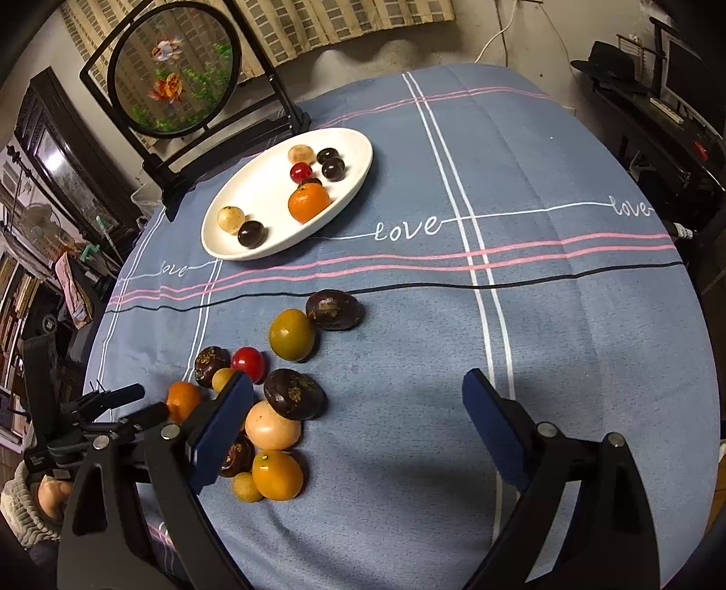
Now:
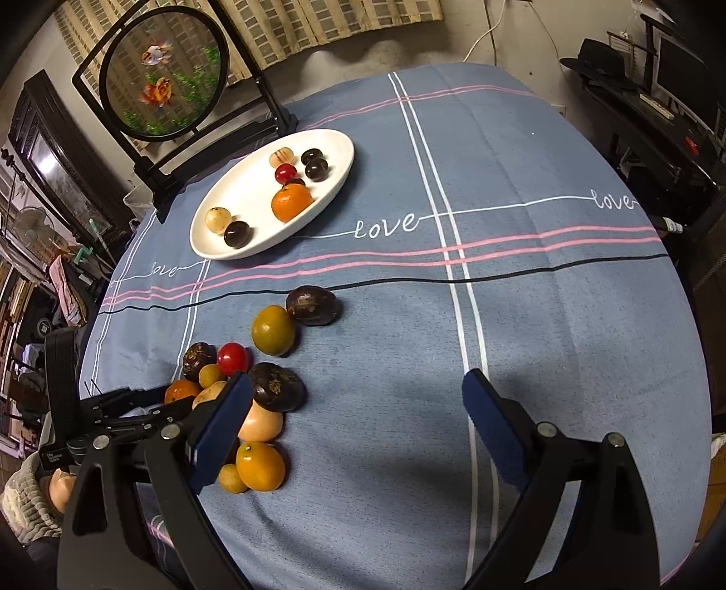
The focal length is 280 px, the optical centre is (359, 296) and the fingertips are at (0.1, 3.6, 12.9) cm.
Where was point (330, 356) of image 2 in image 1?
[351, 362]
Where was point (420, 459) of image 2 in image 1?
[443, 468]
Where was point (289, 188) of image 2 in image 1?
[307, 187]
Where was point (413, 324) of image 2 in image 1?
[437, 330]
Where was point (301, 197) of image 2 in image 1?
[319, 197]
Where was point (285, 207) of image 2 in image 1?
[302, 207]
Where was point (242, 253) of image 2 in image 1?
[257, 253]
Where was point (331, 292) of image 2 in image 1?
[352, 297]
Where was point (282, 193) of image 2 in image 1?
[299, 192]
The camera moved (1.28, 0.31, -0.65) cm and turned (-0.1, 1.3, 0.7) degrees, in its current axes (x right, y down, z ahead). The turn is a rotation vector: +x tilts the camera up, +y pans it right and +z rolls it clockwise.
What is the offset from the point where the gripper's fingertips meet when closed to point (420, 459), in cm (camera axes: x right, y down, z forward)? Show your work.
In image 1: (443, 468)
Lens distortion: too large to triangulate
Depth ≈ 15.6 cm
Right of the camera ≈ 3.9 cm
Down from the camera ≈ 10.6 cm
From the fingertips = (right, down, depth) - fingertips = (3.9, 10.6, 15.6) - (0.1, 3.6, 12.9) = (3.8, 7.0, 2.7) cm
If I closed now, would that point be between the fingertips? no
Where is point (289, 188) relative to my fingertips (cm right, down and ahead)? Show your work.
In image 1: (307, 187)
Lens distortion: too large to triangulate
Depth ≈ 28.1 cm
Right of the camera ≈ -7.6 cm
Down from the camera ≈ -11.7 cm
From the fingertips = (right, down, depth) - fingertips = (-7.6, -11.7, 28.1) - (0.1, 3.6, 12.9) = (-7.7, -15.3, 15.2) cm
If I closed now, would that point be between the fingertips? no
